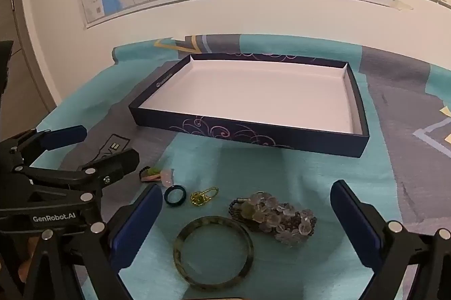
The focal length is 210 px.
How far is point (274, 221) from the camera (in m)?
0.136
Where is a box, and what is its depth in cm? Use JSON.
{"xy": [244, 132], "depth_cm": 21.5}
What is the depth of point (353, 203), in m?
0.081
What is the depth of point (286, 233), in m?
0.128
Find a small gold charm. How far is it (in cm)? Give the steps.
Position in the image: (205, 196)
Opposite edges: (190, 201), (218, 193)
Size in pixels = √((218 - 190)² + (201 - 193)²) = 29 px
True size ≈ 2.6 cm
Distance = focal length · true size / size in pixels = 210 · 2.6 / 29 = 18.8 cm
